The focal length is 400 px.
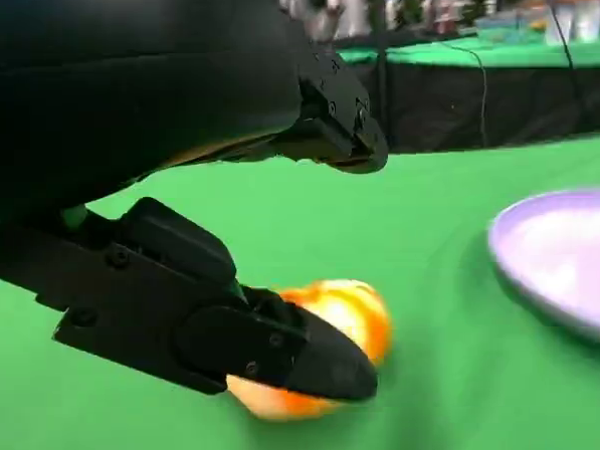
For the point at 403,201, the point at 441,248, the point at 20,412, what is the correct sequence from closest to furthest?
the point at 20,412 < the point at 441,248 < the point at 403,201

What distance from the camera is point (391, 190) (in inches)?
17.78

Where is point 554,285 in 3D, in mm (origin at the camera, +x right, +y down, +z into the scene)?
(171, 41, 259)

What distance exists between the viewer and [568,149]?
19.82 inches

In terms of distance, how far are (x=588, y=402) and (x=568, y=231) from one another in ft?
0.573

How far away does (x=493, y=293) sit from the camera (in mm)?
264

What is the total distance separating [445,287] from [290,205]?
21.8cm

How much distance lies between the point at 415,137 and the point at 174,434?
3.421ft

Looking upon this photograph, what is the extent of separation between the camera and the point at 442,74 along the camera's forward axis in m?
1.019

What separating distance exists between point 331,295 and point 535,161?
39.6cm

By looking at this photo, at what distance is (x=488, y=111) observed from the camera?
1001 mm

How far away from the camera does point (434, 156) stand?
0.539m

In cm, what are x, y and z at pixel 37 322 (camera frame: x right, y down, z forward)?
(-20.3, 7.6, 30.7)

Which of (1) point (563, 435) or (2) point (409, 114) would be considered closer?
(1) point (563, 435)

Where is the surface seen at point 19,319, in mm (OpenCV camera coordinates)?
(-222, 76, 314)

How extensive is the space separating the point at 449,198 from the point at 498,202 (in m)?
0.047

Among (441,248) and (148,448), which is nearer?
(148,448)

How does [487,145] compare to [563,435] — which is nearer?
[563,435]

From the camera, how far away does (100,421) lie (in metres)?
0.212

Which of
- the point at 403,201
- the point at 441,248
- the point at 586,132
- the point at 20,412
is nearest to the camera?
the point at 20,412

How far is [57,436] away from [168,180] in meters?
0.449

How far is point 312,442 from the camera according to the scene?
0.606 feet

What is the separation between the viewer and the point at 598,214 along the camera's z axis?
0.326 meters
